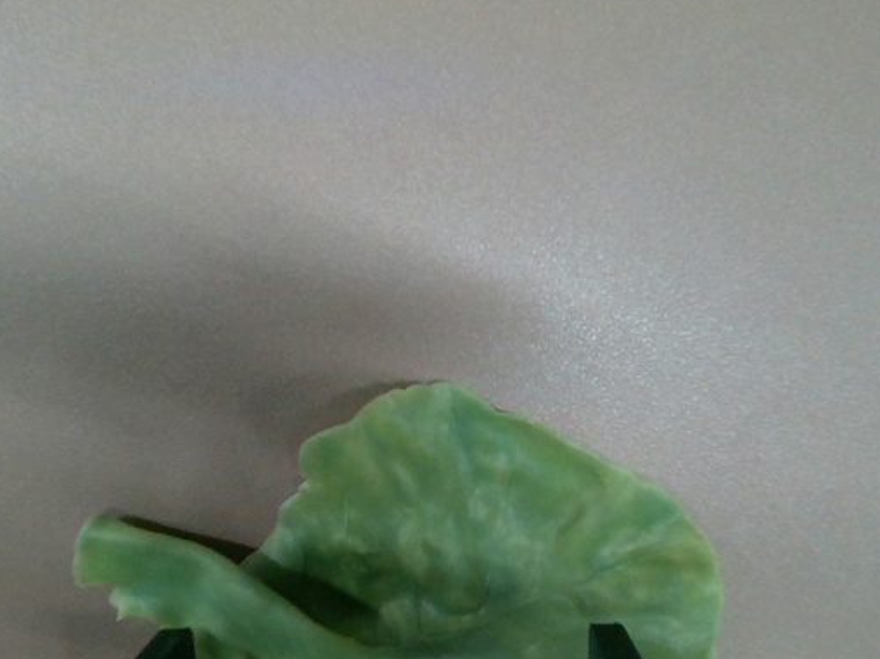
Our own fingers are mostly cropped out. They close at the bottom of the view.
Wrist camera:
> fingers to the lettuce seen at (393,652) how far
Roughly 1.2 centimetres
